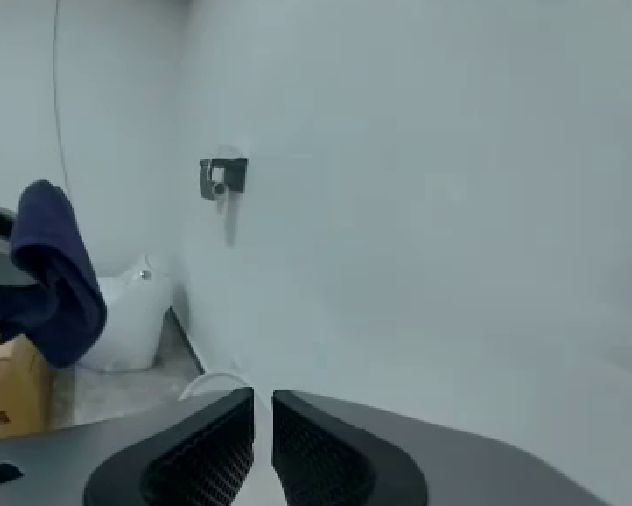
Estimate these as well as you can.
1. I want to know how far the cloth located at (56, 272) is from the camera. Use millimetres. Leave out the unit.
108
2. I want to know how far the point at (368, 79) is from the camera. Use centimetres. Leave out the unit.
42.2
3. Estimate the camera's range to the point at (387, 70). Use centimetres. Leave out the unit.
39.2
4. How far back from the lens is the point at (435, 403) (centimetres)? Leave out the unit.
35.3
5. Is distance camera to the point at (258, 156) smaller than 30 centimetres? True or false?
false
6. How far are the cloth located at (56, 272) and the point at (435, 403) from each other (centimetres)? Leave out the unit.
46.2
